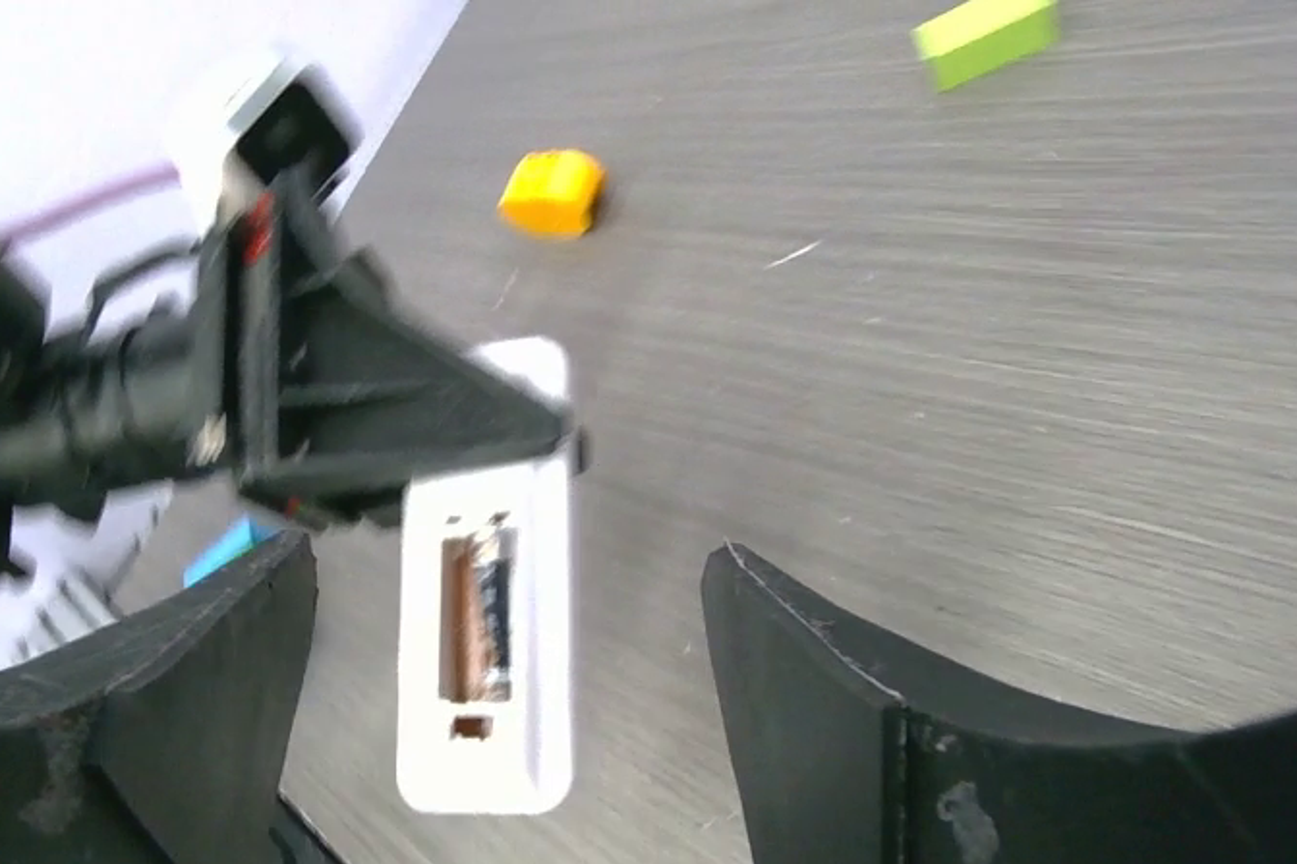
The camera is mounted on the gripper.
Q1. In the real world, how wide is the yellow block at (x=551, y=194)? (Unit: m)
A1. 0.056

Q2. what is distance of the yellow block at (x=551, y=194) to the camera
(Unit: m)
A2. 0.489

